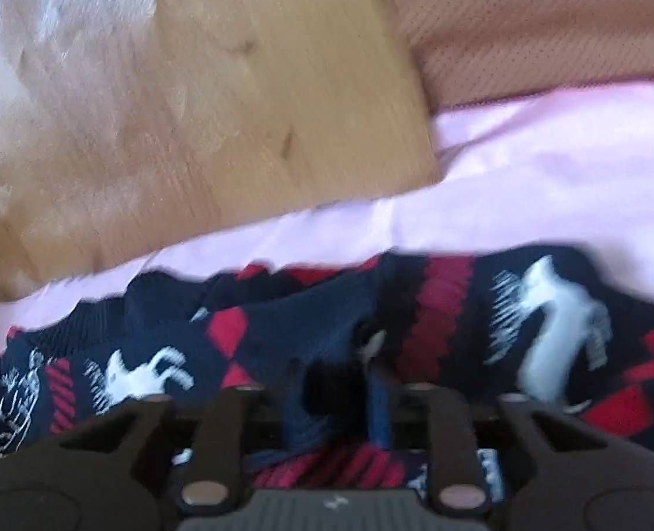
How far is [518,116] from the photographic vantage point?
0.984 feet

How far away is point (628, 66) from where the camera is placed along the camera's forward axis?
25.5 cm

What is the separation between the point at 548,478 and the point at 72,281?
581 mm

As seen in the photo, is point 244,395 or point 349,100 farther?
point 349,100

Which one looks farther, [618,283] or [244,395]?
[618,283]

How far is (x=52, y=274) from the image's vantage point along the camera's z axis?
56.0 cm

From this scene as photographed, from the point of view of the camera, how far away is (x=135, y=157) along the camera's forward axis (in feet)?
1.347

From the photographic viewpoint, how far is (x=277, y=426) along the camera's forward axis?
0.088 meters

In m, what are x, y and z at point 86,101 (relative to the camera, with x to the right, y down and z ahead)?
(-0.247, -0.168, 0.375)

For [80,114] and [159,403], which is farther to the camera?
[80,114]

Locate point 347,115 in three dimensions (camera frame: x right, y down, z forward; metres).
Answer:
(0.016, -0.120, 0.336)

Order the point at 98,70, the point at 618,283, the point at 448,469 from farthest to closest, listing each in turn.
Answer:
the point at 98,70, the point at 618,283, the point at 448,469

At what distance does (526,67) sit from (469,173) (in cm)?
9.6

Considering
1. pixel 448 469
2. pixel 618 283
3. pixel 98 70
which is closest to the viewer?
pixel 448 469

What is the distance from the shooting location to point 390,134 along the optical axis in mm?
337

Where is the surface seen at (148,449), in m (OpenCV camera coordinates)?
(-0.033, 0.033, 0.070)

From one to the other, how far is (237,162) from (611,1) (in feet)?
1.139

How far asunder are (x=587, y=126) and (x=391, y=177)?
166mm

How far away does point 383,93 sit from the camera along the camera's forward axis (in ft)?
1.048

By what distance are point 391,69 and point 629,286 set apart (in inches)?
8.90

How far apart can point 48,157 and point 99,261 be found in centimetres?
15.6

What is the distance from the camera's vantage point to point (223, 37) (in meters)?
0.313

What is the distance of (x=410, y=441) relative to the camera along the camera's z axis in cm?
8.8
